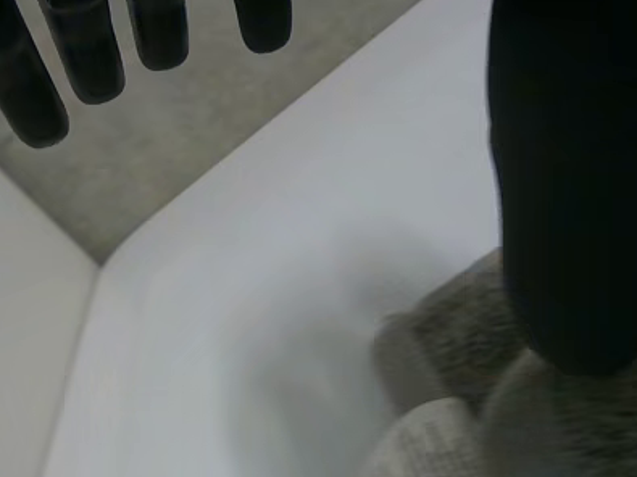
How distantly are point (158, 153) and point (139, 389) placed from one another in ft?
0.965

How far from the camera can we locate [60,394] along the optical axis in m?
0.398

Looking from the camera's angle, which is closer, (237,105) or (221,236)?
(221,236)

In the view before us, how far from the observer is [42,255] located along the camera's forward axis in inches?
19.93

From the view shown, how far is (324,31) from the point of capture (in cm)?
57.2

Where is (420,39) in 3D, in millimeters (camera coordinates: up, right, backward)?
(152, 77, -491)

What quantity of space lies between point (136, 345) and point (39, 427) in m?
0.074

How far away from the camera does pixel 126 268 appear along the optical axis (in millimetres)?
525

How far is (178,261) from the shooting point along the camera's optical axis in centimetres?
45.1

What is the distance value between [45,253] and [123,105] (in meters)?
0.149

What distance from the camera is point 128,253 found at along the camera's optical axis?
0.550 m

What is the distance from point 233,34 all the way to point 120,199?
0.602ft

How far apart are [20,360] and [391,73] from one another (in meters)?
0.326

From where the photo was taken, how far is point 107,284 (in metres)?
0.525

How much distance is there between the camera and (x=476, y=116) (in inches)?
13.33

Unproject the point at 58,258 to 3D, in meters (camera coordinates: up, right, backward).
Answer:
(-0.017, -0.222, -0.527)

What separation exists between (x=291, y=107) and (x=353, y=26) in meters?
0.091

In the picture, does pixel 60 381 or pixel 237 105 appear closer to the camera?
pixel 60 381

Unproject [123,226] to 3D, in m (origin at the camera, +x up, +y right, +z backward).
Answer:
(0.012, -0.187, -0.596)

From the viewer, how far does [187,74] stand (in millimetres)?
561
